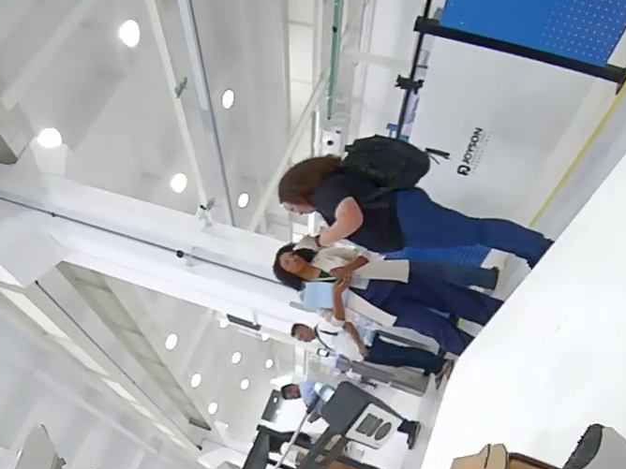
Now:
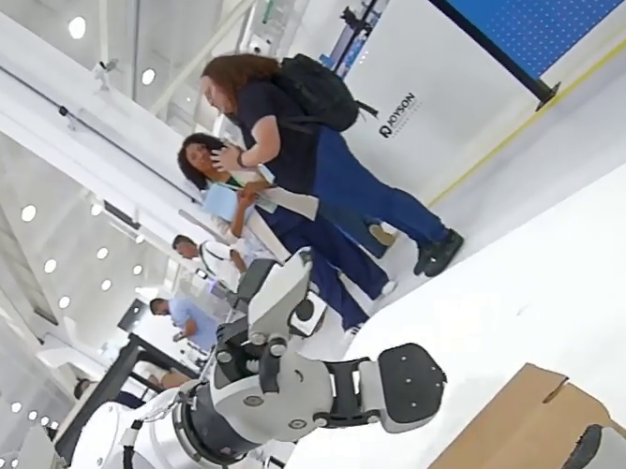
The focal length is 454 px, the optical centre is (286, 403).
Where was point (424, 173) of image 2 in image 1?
[517, 193]
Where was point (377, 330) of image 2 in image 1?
[462, 376]
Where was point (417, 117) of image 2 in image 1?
[491, 146]
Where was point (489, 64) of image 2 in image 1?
[544, 72]
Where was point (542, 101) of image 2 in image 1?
[619, 83]
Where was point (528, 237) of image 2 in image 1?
[564, 254]
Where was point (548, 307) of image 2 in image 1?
[585, 323]
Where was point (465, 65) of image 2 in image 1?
[520, 84]
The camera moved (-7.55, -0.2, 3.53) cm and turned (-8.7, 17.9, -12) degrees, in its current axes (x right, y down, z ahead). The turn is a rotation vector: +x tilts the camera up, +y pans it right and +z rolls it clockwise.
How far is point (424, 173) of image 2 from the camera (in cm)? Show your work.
Same point in image 1: (517, 193)
Lens distortion: too large to triangulate
Depth ≈ 329.5 cm
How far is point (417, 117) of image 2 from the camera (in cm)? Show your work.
Same point in image 1: (491, 146)
Lens distortion: too large to triangulate
Depth ≈ 296.7 cm
